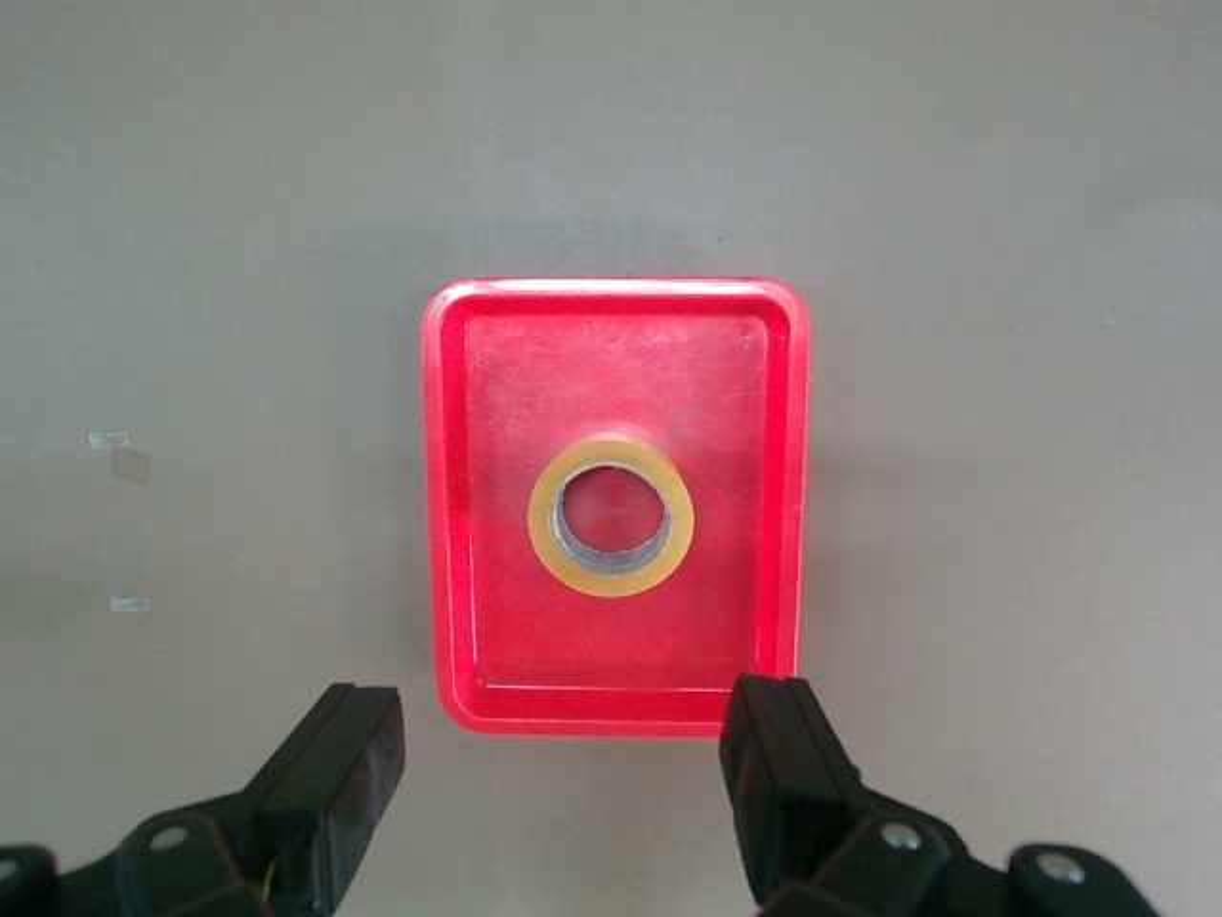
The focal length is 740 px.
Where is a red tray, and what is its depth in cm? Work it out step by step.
Position in the image: (617, 421)
Edges: (615, 279), (615, 734)
Apparent size = 734 − 279 = 455 px
Real size ≈ 33.1 cm
Depth = focal length × real size ÷ apparent size = 740 × 33.1 ÷ 455 = 53.8 cm
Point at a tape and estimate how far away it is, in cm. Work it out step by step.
Position in the image: (608, 574)
Edges: (554, 459), (668, 574)
Apparent size = √((668 − 554)² + (574 − 459)²) = 162 px
Real size ≈ 11.1 cm
Depth = focal length × real size ÷ apparent size = 740 × 11.1 ÷ 162 = 50.7 cm
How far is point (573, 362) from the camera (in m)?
0.535
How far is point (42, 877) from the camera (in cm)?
10.3
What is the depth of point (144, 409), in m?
0.553
